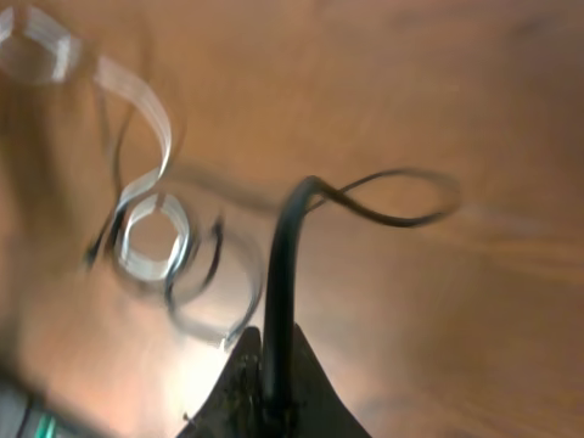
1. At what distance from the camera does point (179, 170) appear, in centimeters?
~53.9 centimeters.
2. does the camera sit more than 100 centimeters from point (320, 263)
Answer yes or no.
No.
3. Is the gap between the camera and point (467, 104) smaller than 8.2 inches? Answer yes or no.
No.
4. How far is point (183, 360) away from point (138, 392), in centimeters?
~7.5 centimeters.
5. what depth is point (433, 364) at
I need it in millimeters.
~451 millimeters.
